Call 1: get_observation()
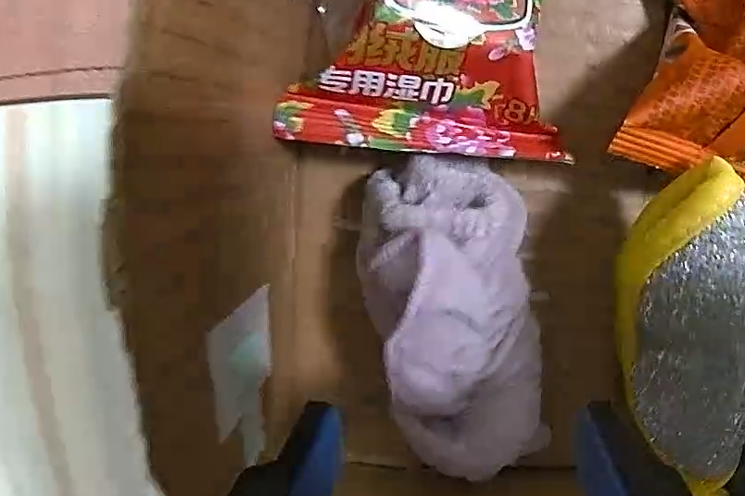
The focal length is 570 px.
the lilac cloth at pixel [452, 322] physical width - 4.4 centimeters
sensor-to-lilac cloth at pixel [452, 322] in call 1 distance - 14.1 centimeters
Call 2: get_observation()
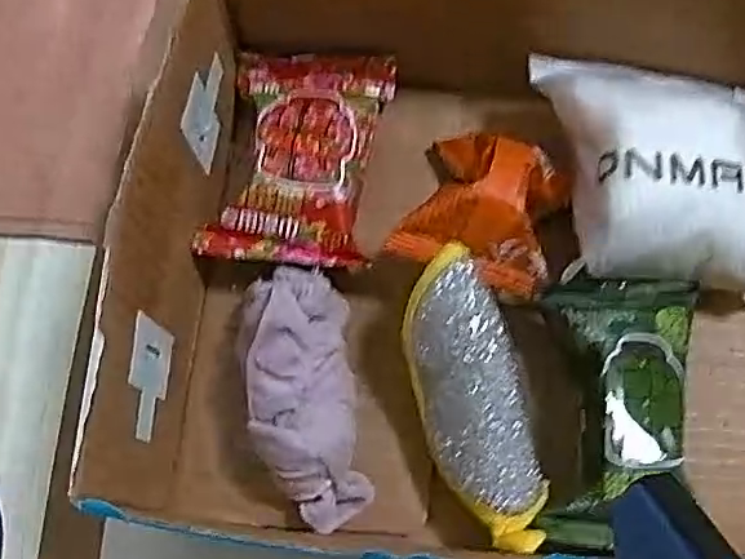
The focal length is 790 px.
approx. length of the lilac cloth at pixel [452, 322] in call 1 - 9.4 centimeters
